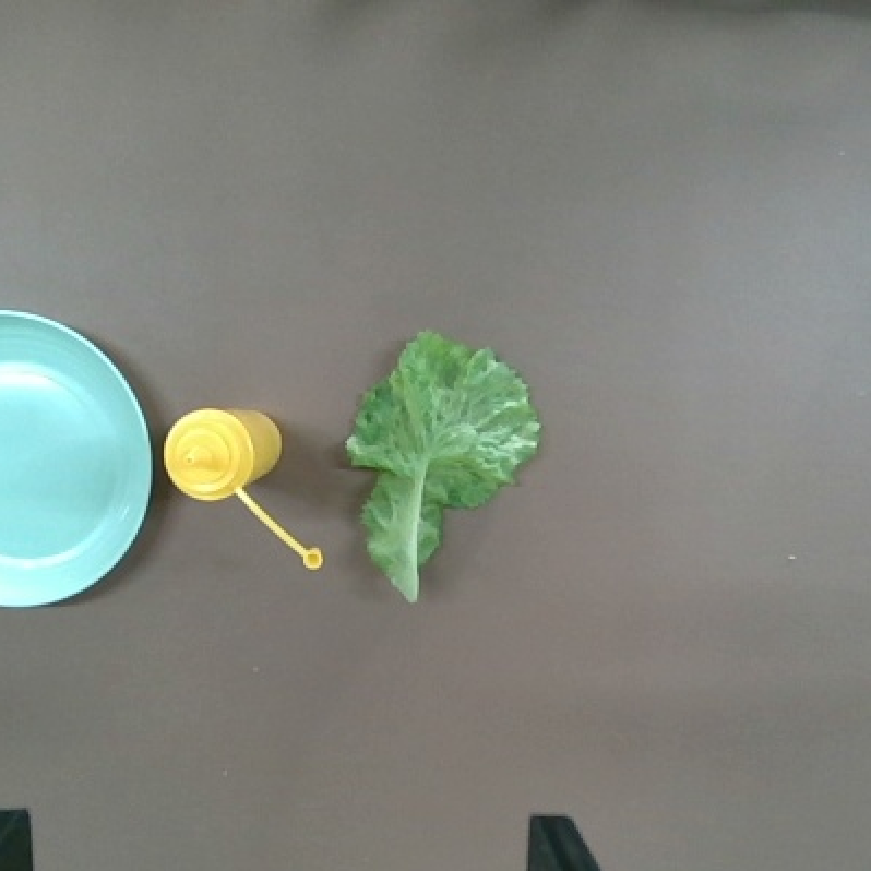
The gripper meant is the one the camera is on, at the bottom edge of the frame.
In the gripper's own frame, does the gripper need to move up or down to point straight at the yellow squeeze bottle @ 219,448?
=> Up
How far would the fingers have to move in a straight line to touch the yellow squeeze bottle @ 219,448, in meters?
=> 0.291 m
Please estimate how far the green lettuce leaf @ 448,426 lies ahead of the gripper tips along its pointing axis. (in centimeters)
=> 40.1 cm
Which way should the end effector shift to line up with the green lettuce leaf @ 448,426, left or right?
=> Right
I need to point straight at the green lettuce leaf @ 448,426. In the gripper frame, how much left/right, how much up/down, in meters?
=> 0.083 m to the right, 0.080 m up
